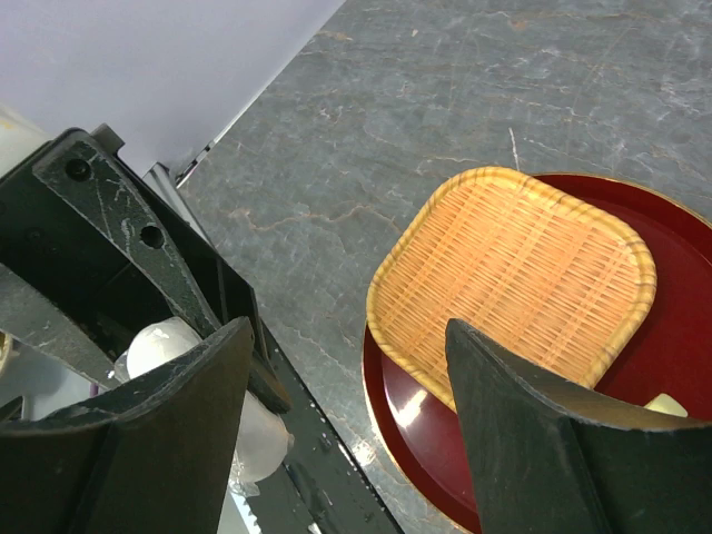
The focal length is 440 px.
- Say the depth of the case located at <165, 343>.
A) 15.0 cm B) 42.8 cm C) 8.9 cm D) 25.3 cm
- A)
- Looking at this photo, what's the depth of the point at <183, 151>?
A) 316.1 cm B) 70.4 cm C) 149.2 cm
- B)
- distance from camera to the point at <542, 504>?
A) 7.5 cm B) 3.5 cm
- A)
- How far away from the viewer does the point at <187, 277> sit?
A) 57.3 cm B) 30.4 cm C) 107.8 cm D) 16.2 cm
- D)
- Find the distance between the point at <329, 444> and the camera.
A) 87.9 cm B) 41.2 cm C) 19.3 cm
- B)
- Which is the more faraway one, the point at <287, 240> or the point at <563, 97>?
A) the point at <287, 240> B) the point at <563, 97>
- A)
